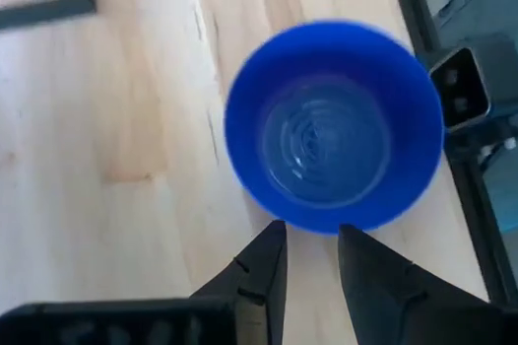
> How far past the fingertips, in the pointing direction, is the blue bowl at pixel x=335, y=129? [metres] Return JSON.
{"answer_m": 0.116}
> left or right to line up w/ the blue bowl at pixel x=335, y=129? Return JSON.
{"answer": "right"}
